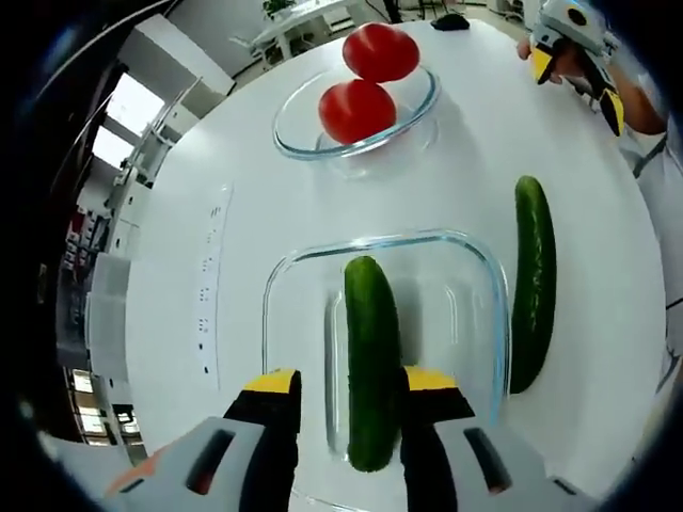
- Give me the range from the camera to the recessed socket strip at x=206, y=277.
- 27.1 cm
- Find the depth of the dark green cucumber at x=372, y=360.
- 10.9 cm
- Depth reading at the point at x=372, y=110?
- 16.6 cm
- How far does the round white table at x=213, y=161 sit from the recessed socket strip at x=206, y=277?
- 25.4 cm
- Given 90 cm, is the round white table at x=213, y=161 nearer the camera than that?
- yes
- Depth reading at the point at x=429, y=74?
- 14.1 cm
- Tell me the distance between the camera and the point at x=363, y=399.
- 10.5 cm
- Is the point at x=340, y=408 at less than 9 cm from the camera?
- no
